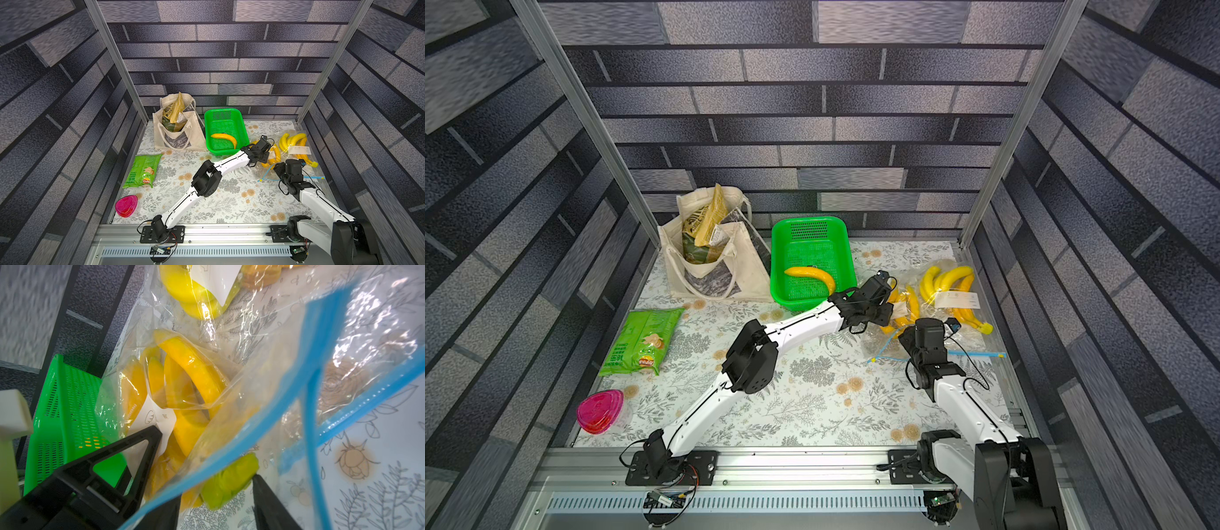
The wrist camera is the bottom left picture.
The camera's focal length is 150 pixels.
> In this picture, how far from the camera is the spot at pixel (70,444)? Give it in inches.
I'd estimate 8.1 in.
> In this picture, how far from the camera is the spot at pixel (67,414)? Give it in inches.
I'd estimate 9.3 in.
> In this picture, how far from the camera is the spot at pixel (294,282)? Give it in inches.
I'd estimate 5.9 in.
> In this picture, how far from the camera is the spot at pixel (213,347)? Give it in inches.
I'd estimate 7.9 in.
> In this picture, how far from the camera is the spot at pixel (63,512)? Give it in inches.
I'd estimate 3.8 in.
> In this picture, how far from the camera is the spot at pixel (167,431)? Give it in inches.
I'd estimate 6.1 in.
